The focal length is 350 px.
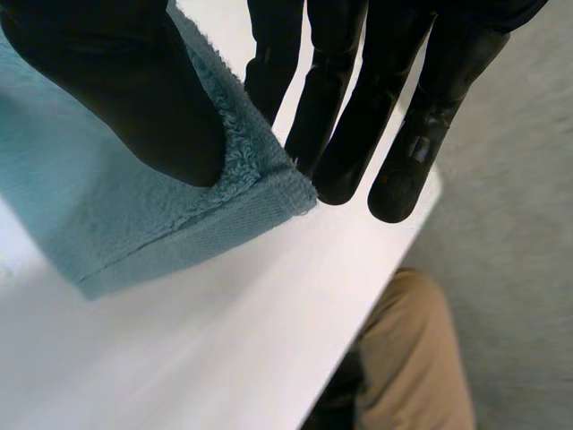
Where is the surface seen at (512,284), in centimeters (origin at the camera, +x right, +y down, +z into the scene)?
(47.5, 15.0, 72.4)

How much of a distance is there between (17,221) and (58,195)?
0.030 metres

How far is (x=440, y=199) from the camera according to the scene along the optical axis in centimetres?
72.3

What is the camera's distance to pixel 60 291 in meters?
0.240

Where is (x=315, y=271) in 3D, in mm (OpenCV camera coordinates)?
(36, 67, 395)

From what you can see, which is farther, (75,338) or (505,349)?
(505,349)

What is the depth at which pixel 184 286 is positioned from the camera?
0.294 metres

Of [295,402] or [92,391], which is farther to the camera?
[295,402]

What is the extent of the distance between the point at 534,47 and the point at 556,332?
0.562m

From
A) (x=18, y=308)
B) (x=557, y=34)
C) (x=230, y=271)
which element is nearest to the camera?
(x=18, y=308)

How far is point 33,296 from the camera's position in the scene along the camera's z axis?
0.231 m

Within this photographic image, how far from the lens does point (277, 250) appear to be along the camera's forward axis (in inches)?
14.44

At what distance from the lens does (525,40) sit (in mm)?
528

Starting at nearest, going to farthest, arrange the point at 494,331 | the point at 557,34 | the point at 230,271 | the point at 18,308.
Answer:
the point at 18,308
the point at 230,271
the point at 557,34
the point at 494,331

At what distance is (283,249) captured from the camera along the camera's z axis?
1.223 ft

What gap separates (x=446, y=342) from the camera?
587 millimetres

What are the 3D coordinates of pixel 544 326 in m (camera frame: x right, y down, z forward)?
(0.544, 0.238, 0.726)

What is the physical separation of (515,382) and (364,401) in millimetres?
473

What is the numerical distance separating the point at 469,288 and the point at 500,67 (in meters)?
0.475

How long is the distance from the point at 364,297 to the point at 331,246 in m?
0.082

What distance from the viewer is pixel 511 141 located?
23.63 inches

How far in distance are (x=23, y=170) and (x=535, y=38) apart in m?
0.661

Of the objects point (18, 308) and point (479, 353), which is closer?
point (18, 308)
